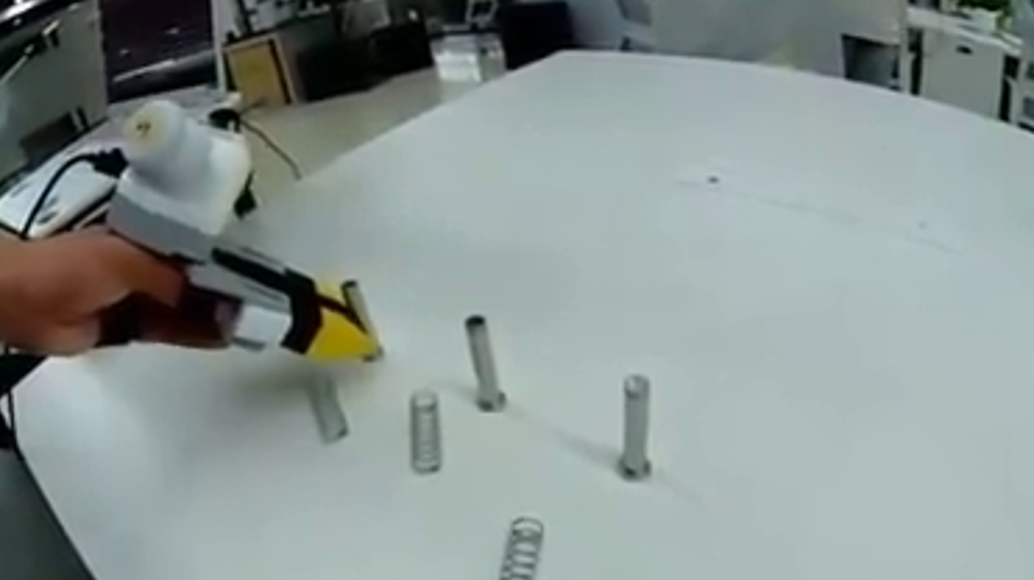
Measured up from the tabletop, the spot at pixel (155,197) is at 17 centimetres.
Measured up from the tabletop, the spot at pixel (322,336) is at 5 centimetres.
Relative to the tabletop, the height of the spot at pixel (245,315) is 9 centimetres.
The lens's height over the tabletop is 23 centimetres.
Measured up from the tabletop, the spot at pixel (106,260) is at 15 centimetres.
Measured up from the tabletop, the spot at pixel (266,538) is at 0 centimetres.
